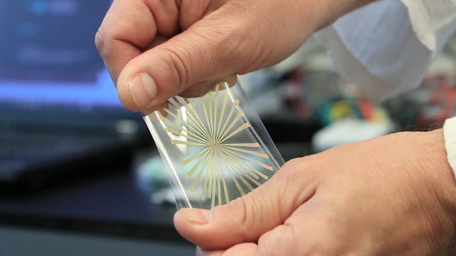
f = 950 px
depth of the transparent flexible film
I need it in cm. A rough figure will do. Write numbers in words.
Forty-seven centimetres
